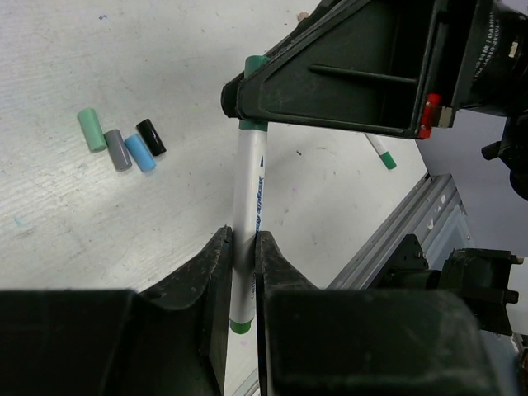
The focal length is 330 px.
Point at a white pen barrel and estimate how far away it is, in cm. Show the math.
Location: (247, 186)
Endpoints: (239, 333), (253, 121)
Size in pixels = sqrt((253 - 239)**2 + (333 - 121)**2) = 212 px
Physical size ~ 9.4 cm
Distance from the camera = focal length * physical size / size in pixels = 330 * 9.4 / 212 = 14.6 cm
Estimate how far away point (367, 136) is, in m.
0.473
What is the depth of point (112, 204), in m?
0.253
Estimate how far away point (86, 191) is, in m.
0.243
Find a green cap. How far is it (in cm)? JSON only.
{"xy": [256, 63], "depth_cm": 13.1}
